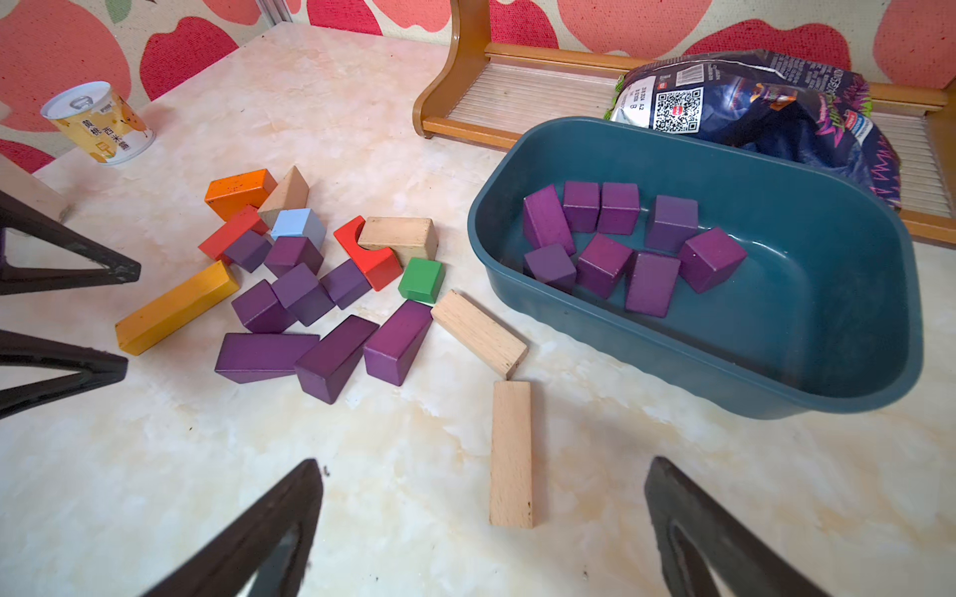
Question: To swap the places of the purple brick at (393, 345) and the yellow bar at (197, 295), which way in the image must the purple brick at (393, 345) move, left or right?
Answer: left

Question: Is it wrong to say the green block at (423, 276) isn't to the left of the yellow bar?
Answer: no

